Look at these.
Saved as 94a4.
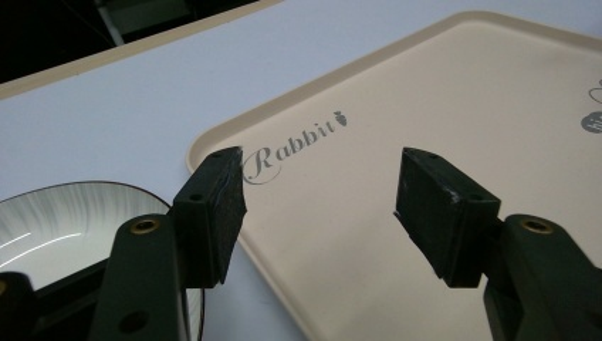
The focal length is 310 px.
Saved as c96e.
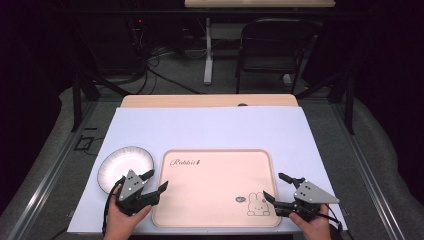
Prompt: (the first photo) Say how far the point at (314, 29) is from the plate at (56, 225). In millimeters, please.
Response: 337 mm

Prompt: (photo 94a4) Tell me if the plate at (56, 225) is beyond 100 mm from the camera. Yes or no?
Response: yes

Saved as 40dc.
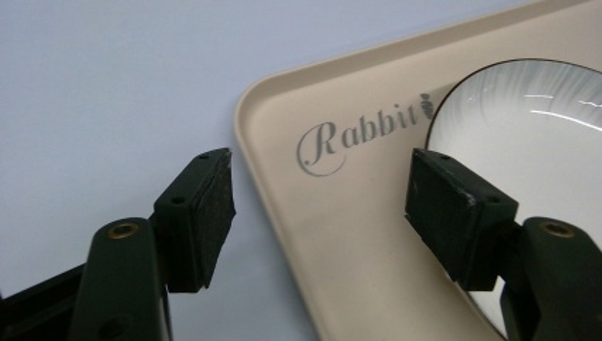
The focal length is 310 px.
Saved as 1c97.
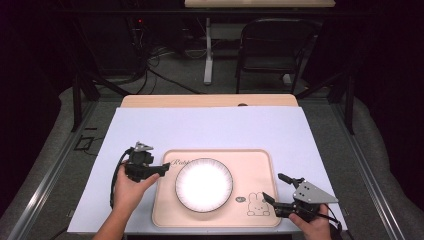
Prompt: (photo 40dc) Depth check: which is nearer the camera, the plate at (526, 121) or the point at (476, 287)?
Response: the point at (476, 287)

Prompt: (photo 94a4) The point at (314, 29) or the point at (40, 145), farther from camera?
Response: the point at (314, 29)

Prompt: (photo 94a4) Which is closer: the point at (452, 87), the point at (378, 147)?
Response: the point at (378, 147)

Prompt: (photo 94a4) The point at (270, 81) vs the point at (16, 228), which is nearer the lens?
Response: the point at (16, 228)

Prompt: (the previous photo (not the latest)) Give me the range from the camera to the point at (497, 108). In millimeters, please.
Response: 204 mm

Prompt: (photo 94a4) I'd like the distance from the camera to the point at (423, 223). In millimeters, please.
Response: 92 mm

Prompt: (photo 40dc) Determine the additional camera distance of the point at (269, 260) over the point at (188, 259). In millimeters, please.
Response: 83 mm

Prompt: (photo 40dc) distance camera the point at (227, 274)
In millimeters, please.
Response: 151 mm

